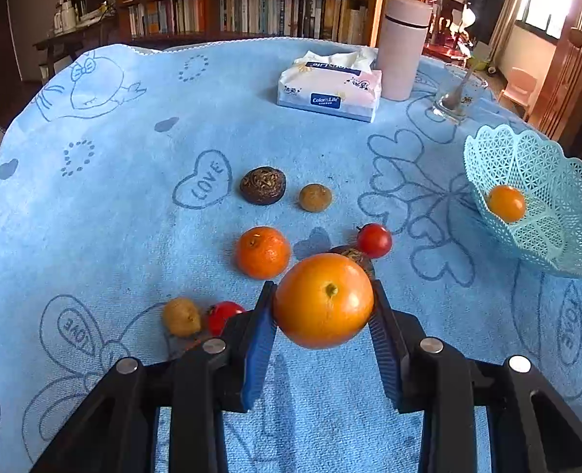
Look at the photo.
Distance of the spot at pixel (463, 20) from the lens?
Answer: The spot at pixel (463, 20) sits about 196.0 cm away.
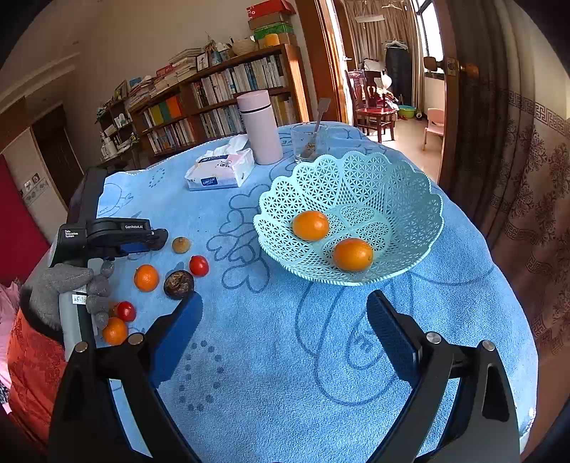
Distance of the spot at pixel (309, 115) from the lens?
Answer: The spot at pixel (309, 115) sits about 124.7 cm away.
